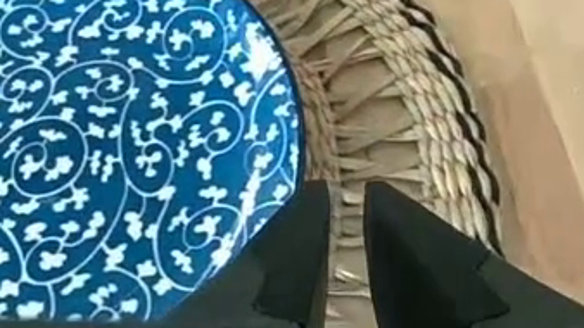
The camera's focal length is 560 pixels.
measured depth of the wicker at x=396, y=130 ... 233 millimeters
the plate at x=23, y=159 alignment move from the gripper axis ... Left 118 millimeters / down 39 millimeters
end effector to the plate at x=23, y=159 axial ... 104 millimeters
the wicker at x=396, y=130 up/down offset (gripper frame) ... Down 32 millimeters
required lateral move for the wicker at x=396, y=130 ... Right
